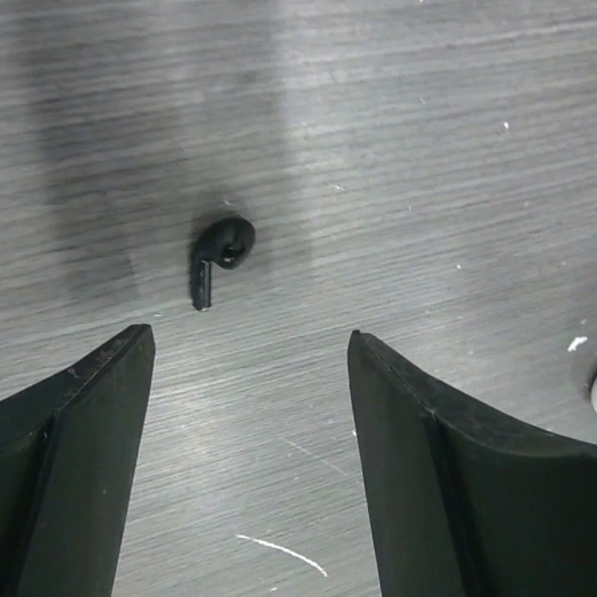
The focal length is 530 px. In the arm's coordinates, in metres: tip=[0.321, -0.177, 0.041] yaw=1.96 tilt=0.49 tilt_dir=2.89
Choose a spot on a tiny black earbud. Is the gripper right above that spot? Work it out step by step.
Tiny black earbud: pixel (226, 241)
Where the gripper would land: (225, 295)
Offset right in the picture ≈ -0.001 m
Offset up in the picture ≈ 0.022 m
Picture right, in the arm's axes = (cos(yaw), sin(yaw)) = (cos(1.96), sin(1.96)) = (-0.379, 0.925)
Picture up, in the arm's axes = (-sin(yaw), cos(yaw)) = (-0.925, -0.379)
Move = offset right × picture right + offset up × picture up = -0.001 × (-0.379, 0.925) + 0.022 × (-0.925, -0.379) = (-0.020, -0.009) m
Goal = tip + move = (0.321, -0.177) + (-0.020, -0.009) = (0.301, -0.186) m
Length of the move = √((-0.020)² + (-0.009)²) = 0.022 m
Lined up (within 0.02 m)? 0.022 ≥ 0.02, so no
